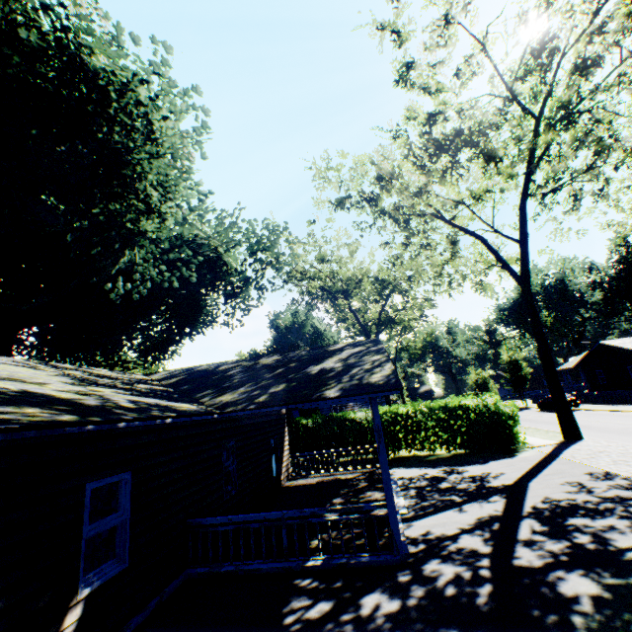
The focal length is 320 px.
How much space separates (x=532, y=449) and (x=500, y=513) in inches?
380

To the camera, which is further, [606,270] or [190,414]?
[606,270]

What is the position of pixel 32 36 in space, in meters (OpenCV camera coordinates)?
(-9.65, -9.52, 10.74)

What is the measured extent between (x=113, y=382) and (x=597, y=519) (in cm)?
1275

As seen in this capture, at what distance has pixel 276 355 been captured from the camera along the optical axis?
13.3m

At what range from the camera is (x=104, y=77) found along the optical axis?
13.0 m

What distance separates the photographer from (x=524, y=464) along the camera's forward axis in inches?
531

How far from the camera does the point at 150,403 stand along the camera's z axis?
647cm

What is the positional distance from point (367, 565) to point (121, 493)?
5.21m

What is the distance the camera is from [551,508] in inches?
340

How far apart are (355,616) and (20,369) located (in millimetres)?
8576

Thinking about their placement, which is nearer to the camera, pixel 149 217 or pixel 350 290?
pixel 149 217

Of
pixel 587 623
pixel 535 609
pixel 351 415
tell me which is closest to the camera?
pixel 587 623

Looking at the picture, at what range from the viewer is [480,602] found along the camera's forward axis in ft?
17.1

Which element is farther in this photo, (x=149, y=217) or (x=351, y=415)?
(x=351, y=415)

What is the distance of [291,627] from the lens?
5211 millimetres

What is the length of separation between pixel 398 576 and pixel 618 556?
13.6ft

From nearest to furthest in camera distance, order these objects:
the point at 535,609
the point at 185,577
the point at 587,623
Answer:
the point at 587,623
the point at 535,609
the point at 185,577

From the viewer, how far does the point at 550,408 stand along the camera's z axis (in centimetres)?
3391

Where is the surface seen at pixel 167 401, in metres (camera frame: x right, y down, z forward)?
(-3.43, 1.97, 7.30)

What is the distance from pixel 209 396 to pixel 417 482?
9.35 metres

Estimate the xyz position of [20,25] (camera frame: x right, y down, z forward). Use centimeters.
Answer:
(-1141, -1122, 1220)

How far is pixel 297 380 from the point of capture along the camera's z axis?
29.5 feet
